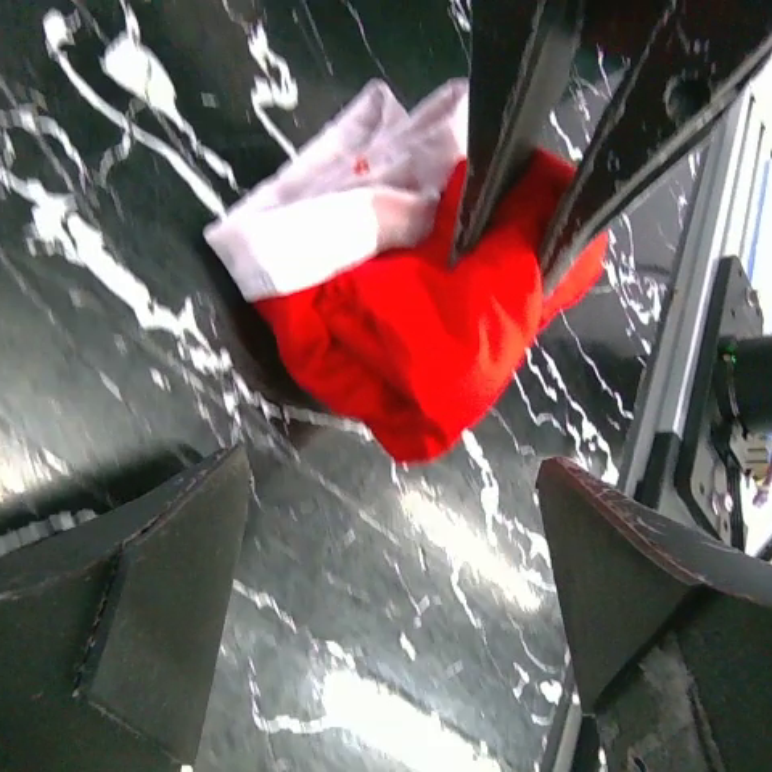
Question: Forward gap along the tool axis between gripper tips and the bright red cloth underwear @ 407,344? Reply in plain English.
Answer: The approach depth from the fingertips to the bright red cloth underwear @ 407,344 is about 2.0 centimeters.

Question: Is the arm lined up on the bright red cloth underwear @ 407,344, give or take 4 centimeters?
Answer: Yes

